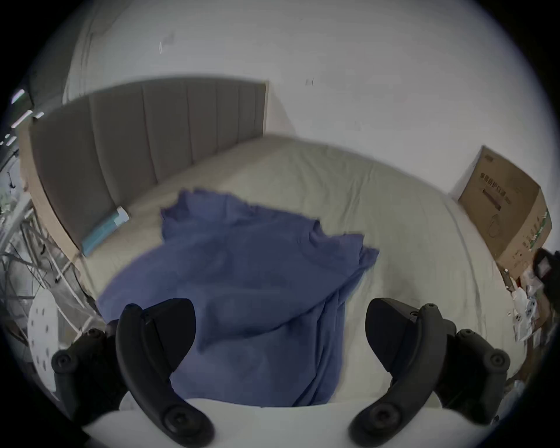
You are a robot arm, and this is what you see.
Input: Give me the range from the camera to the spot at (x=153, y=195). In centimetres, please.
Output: 36.6 cm
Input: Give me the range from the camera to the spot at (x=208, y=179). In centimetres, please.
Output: 44.6 cm
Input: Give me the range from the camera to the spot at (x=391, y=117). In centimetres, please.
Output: 69.5 cm
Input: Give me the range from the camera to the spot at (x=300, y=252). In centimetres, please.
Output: 28.2 cm
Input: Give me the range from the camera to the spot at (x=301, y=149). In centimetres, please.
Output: 75.4 cm
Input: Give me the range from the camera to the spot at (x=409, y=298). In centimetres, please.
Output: 22.2 cm
